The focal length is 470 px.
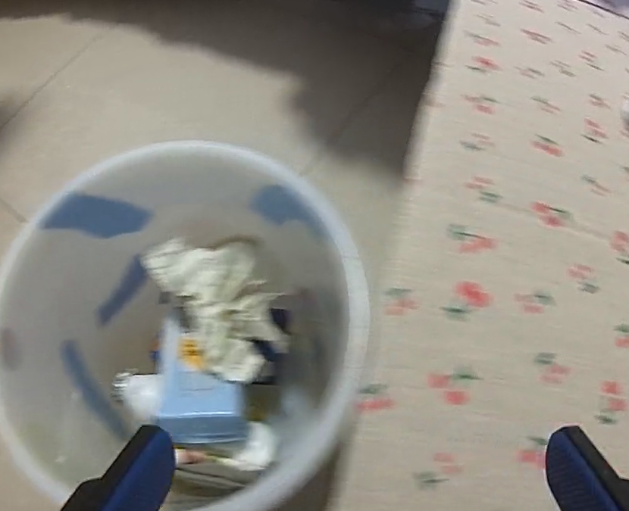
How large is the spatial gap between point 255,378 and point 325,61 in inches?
23.79

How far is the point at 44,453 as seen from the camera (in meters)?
0.168

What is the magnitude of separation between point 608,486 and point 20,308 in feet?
0.818

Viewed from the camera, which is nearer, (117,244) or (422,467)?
(422,467)

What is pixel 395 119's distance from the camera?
65.4 centimetres

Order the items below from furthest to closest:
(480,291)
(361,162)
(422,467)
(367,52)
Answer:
(367,52) > (361,162) > (480,291) > (422,467)

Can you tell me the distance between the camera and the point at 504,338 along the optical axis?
0.171 meters

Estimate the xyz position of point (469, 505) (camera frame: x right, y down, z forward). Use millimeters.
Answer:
(53, 87, 140)

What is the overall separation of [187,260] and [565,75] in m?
0.258

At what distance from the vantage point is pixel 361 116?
0.657m

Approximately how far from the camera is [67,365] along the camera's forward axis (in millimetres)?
250

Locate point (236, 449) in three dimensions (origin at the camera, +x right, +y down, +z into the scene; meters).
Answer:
(-0.047, 0.111, 0.251)

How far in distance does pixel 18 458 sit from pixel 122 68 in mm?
766

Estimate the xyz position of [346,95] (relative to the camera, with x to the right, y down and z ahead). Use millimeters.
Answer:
(45, -246, 682)

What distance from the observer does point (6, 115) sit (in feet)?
2.394

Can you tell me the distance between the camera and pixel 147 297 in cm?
32.3

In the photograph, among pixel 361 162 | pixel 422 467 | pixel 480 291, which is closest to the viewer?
pixel 422 467

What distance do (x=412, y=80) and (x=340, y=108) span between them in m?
0.136

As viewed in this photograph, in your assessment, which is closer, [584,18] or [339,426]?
[339,426]

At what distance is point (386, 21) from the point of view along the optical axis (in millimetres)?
781

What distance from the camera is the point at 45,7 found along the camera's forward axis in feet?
3.082

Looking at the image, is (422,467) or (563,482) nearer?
(563,482)

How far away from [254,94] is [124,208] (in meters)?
0.492
